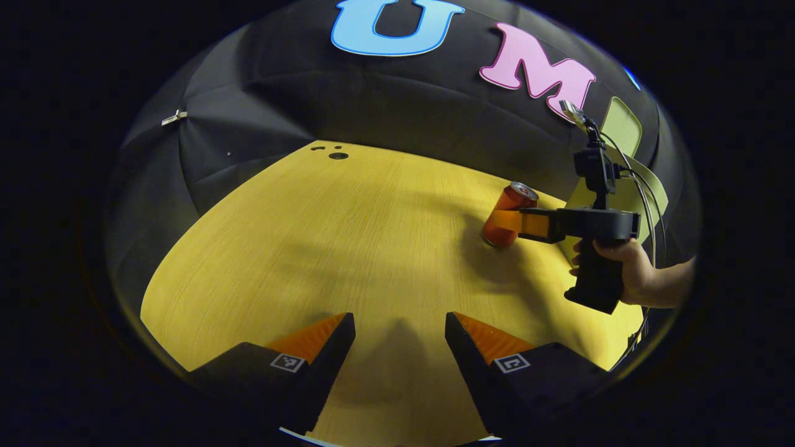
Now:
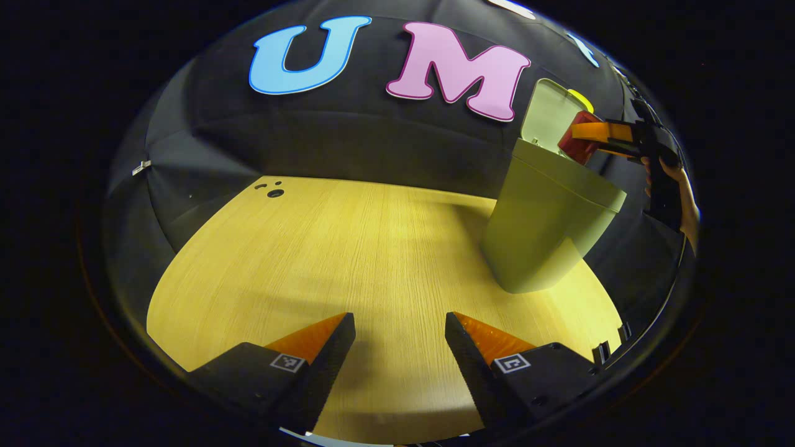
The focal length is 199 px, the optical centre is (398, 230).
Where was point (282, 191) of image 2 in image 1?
[343, 155]
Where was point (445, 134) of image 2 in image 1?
[524, 126]
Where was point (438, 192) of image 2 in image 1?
[503, 180]
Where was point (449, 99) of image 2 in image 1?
[533, 94]
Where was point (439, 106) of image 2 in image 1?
[523, 99]
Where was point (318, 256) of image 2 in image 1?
[414, 226]
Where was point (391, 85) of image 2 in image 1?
[485, 70]
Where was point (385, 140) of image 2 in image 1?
[469, 120]
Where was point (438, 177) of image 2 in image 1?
[509, 165]
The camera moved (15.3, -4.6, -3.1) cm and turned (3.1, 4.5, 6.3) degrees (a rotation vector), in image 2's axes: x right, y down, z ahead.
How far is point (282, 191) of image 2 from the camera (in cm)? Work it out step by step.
In image 1: (343, 155)
Lens distortion: too large to triangulate
Depth by eye ≈ 52.3 cm
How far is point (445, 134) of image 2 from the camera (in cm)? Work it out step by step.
In image 1: (524, 126)
Lens distortion: too large to triangulate
Depth by eye ≈ 47.4 cm
